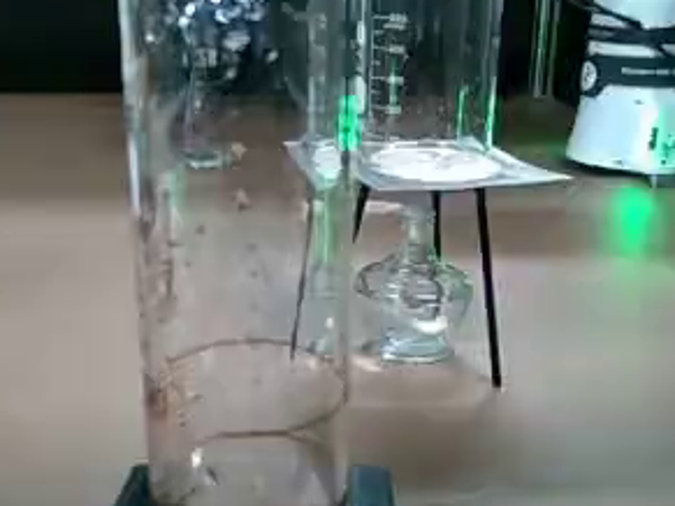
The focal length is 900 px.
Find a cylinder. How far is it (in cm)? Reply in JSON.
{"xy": [242, 112], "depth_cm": 11.6}
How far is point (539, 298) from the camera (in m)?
0.70
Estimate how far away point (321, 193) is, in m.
0.12
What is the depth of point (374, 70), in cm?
54.7
